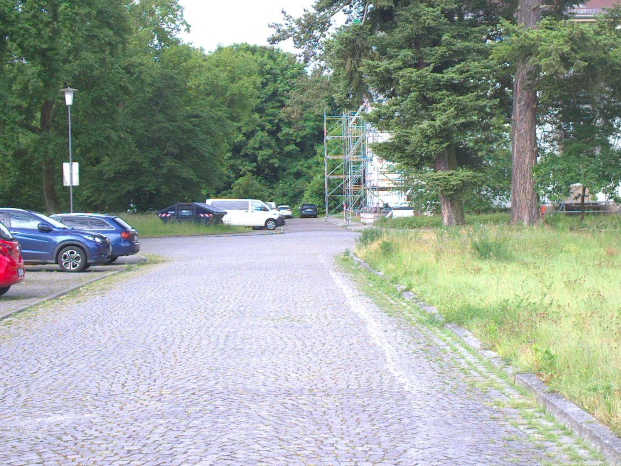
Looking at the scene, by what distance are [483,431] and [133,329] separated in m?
8.51

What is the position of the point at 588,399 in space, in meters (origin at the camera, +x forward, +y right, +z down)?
(10.10, 2.03, 1.20)

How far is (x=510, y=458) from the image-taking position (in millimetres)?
8684

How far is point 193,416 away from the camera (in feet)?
33.4

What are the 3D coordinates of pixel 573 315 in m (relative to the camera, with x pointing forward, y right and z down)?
(16.69, 3.17, 0.98)

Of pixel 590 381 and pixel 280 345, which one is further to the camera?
pixel 280 345

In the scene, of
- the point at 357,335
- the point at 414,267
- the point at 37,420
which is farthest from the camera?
the point at 414,267

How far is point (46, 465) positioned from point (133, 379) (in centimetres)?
396

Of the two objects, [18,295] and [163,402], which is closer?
[163,402]

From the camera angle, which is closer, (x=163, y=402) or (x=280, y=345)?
(x=163, y=402)

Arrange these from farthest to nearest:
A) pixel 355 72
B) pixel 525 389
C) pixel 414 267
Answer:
pixel 355 72 > pixel 414 267 > pixel 525 389

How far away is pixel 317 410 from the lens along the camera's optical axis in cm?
1048

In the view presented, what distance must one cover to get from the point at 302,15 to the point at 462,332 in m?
35.8

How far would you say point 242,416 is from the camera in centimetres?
1019

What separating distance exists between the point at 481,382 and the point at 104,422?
3724 mm

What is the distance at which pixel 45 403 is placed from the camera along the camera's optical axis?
11.2 metres

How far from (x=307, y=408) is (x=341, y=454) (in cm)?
201

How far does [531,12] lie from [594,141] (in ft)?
15.4

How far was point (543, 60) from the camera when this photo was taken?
134ft

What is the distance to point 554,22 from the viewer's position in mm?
47593

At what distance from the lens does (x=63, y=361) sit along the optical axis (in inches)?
556

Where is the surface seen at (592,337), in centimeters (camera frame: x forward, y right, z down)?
(1359, 277, 102)

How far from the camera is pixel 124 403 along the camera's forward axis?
11.0 meters
